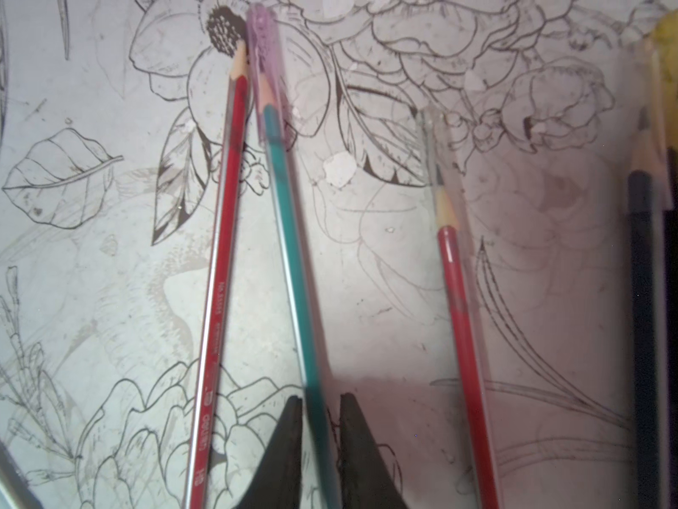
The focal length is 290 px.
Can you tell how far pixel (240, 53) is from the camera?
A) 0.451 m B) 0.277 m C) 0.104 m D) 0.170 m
C) 0.104 m
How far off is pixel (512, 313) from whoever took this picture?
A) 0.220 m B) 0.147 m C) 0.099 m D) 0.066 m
C) 0.099 m
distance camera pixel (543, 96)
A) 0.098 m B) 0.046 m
A) 0.098 m
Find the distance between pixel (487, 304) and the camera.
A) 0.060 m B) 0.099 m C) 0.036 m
B) 0.099 m
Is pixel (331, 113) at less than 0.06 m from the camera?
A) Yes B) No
B) No
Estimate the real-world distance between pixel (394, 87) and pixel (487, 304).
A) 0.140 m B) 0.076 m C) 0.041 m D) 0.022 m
B) 0.076 m
